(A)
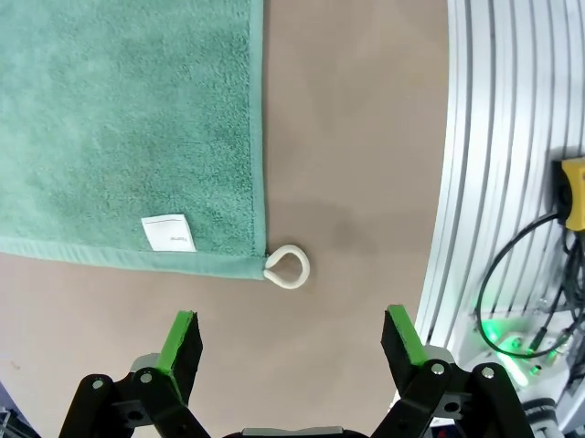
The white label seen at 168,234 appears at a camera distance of 22.6 centimetres.
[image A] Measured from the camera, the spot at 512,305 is 38.0 centimetres away.
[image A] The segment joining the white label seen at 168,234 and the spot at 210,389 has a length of 16.0 centimetres.
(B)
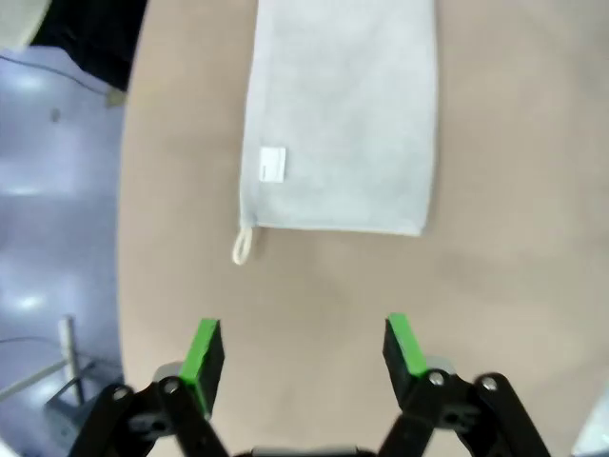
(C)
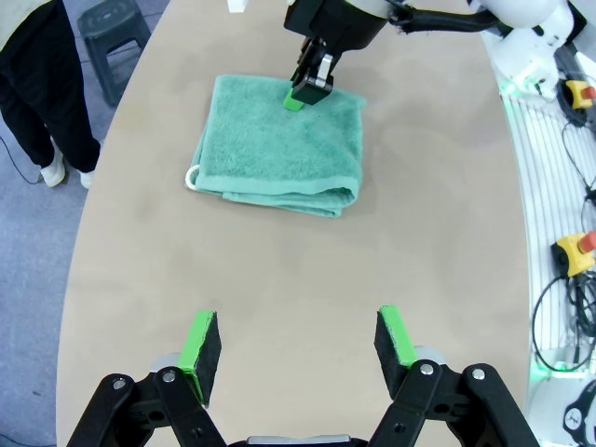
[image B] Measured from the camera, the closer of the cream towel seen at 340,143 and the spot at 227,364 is the cream towel seen at 340,143.
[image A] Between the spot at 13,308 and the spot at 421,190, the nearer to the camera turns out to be the spot at 421,190.
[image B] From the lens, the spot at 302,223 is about 31.8 centimetres away.
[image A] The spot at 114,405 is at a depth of 8.3 centimetres.
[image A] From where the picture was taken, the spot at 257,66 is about 18.1 centimetres away.
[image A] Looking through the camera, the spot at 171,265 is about 23.5 centimetres away.
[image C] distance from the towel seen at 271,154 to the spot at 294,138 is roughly 3.5 centimetres
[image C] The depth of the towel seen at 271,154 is 39.1 centimetres.
